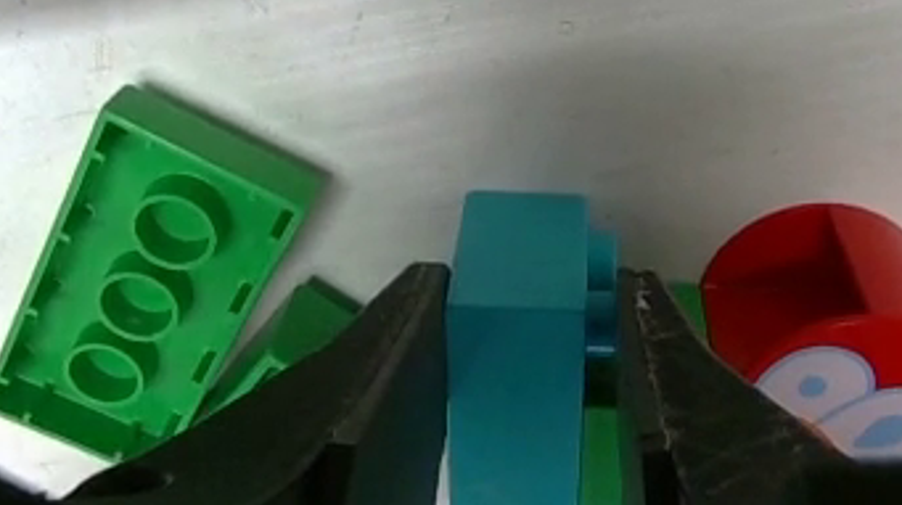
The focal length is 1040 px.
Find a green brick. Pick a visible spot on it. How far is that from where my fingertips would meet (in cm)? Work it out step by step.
Where the fingertips would meet: pixel (532, 288), depth ~ 14.9 cm
Green brick: pixel (181, 215), depth ~ 15.8 cm
Forward = object depth - fingertip depth = 15.8 - 14.9 = 0.9 cm
Right of the fingertips ~ -5.4 cm
Down from the fingertips ~ -1.0 cm
Distance = sqrt(forward**2 + right**2 + down**2) = sqrt(0.9**2 + (-5.4)**2 + (-1.0)**2) = 5.6 cm
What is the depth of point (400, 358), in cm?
10.5
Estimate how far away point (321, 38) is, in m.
0.15
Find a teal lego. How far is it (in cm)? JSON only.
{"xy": [533, 268], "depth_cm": 14.3}
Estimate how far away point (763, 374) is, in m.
0.14
